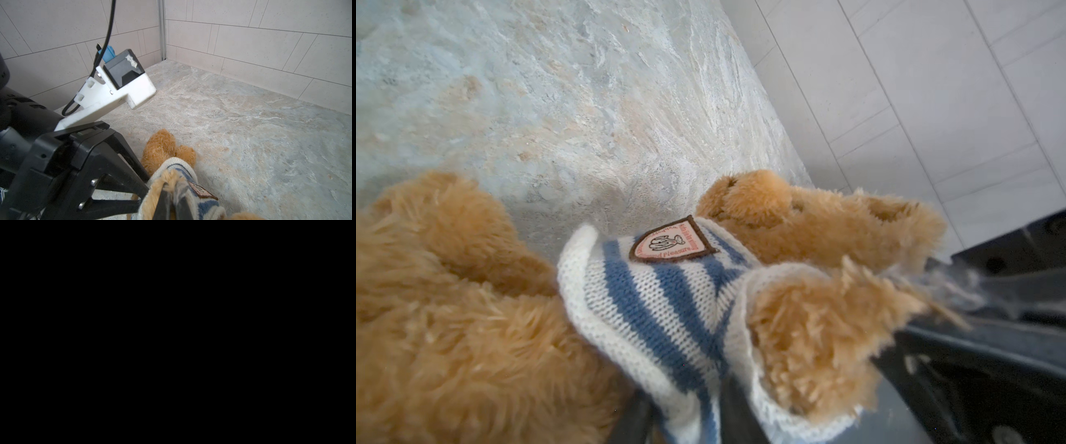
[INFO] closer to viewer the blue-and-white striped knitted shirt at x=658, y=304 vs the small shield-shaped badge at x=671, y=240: The blue-and-white striped knitted shirt
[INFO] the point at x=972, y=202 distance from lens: 56.2 centimetres
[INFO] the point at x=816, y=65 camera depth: 62.4 centimetres
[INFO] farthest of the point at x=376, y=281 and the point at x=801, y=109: The point at x=801, y=109
